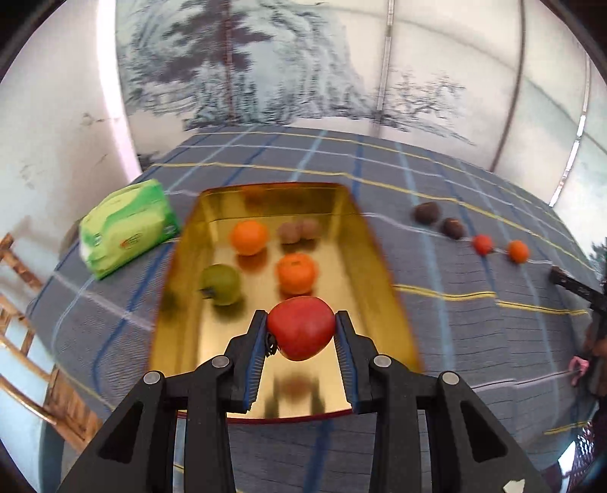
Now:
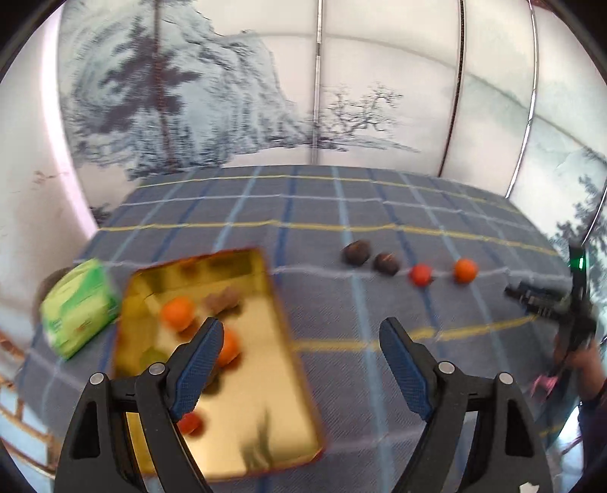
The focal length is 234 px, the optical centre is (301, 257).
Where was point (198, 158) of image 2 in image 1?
[261, 116]
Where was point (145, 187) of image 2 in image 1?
[203, 134]
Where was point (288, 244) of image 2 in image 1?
[361, 195]
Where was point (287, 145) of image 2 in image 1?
[351, 116]
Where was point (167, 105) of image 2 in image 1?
[233, 62]
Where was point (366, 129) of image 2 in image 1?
[428, 114]
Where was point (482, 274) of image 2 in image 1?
[530, 261]
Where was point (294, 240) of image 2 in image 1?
[366, 193]
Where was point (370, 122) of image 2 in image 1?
[432, 108]
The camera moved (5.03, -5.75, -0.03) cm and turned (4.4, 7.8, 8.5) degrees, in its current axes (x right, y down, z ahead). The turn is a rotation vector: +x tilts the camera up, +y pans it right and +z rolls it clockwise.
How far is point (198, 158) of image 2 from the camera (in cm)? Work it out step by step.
In image 1: (261, 116)
Lens distortion: too large to triangulate
Estimated depth: about 67.8 cm
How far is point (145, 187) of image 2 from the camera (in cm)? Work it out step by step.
In image 1: (203, 134)
Lens distortion: too large to triangulate
Estimated depth: about 54.3 cm
